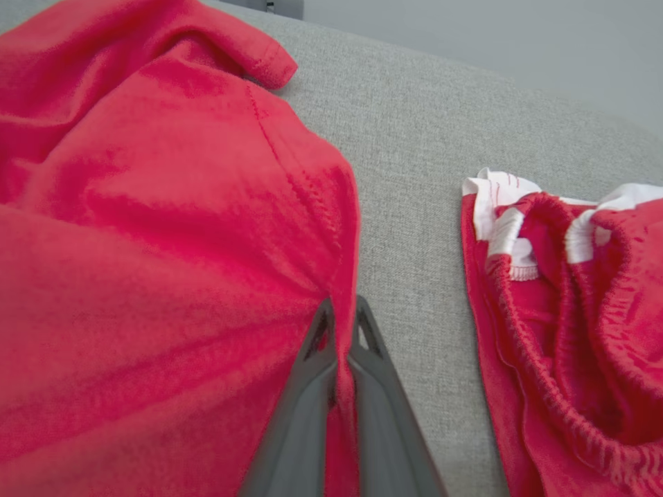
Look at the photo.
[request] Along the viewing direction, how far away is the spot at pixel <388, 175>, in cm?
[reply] 17.0
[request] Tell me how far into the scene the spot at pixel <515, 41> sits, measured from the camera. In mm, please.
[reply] 461
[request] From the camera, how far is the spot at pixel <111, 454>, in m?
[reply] 0.102
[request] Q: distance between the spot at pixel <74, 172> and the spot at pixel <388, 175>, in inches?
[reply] 5.1
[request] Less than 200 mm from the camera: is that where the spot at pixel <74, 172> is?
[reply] Yes
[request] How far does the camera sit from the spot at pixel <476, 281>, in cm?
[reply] 14.8
